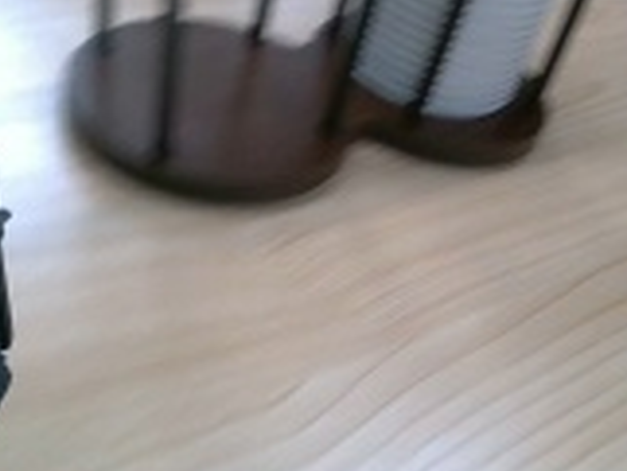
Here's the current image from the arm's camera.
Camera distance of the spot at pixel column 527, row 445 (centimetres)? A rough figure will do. 24
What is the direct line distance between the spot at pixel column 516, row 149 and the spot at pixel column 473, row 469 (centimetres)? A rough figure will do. 15
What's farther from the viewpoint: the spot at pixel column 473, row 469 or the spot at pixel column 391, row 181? spot at pixel column 391, row 181
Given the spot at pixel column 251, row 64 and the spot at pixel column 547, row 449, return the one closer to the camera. spot at pixel column 547, row 449
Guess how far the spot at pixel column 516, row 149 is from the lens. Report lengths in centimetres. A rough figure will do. 34
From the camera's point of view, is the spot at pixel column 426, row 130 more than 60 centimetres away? nope
